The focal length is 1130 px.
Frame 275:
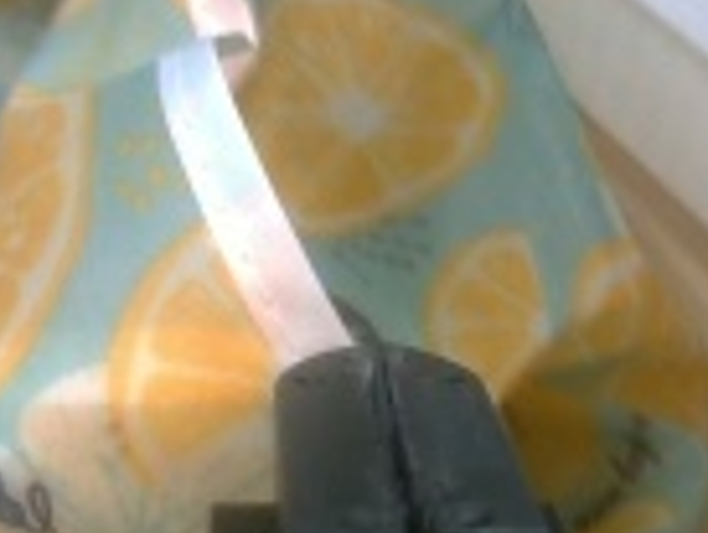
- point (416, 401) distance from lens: 9.8 cm
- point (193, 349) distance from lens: 11.2 cm
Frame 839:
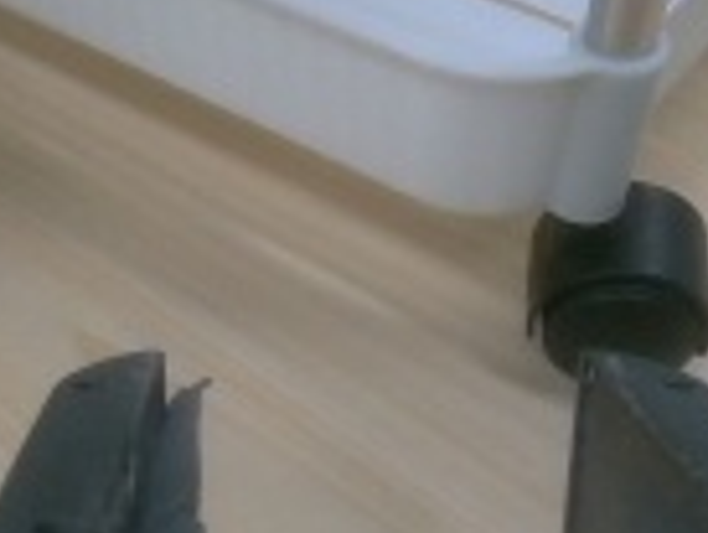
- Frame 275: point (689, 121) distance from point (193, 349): 11.9 cm
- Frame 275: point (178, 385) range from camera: 11.1 cm
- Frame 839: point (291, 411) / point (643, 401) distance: 14.3 cm
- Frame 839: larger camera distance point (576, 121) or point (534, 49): point (534, 49)
